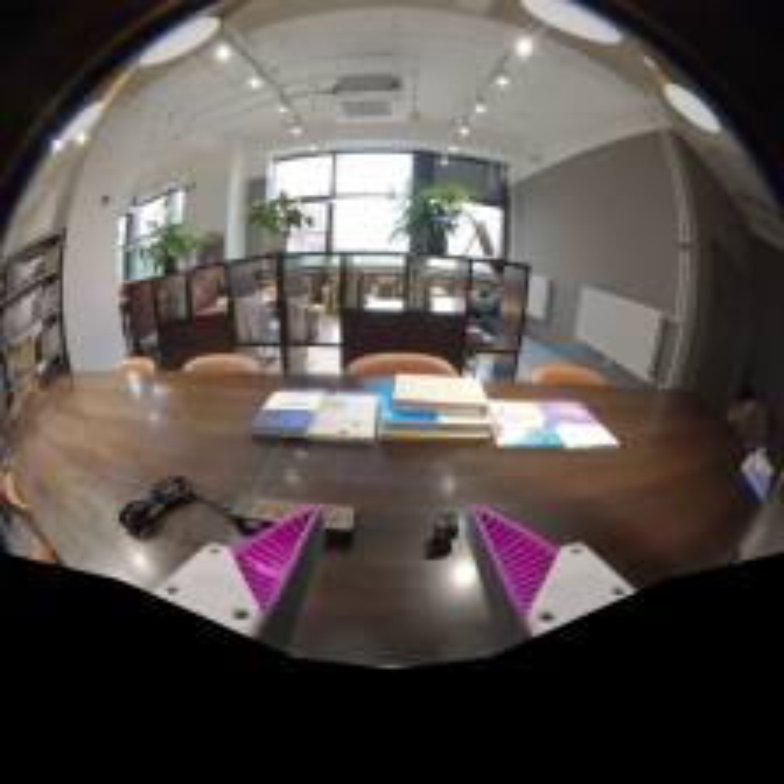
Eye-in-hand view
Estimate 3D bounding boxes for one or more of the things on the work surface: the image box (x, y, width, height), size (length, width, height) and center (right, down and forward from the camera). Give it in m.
- small black object: [434, 514, 24, 25], [0.036, 0.028, 0.049], [0.085, 0.223, 0.445] m

